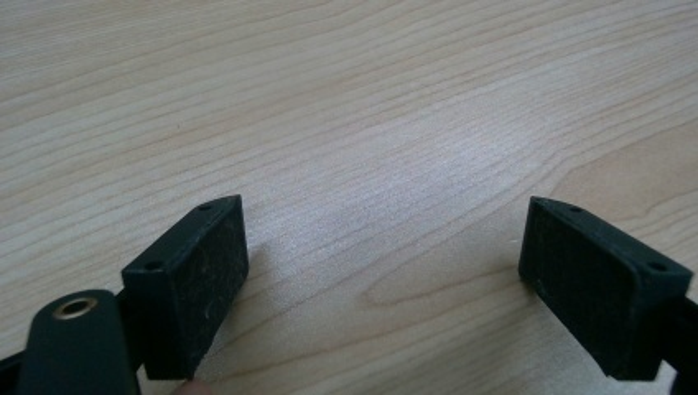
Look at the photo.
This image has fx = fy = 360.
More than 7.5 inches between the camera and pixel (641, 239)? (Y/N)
N.
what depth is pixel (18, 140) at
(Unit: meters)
About 0.127 meters.
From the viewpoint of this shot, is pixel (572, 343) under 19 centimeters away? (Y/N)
Y.
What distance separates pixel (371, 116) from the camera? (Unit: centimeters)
13.2 centimeters, roughly.
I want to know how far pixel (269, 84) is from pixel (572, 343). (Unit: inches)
Best guess: 5.2 inches.
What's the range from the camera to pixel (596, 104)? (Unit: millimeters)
I'd say 136 millimeters.
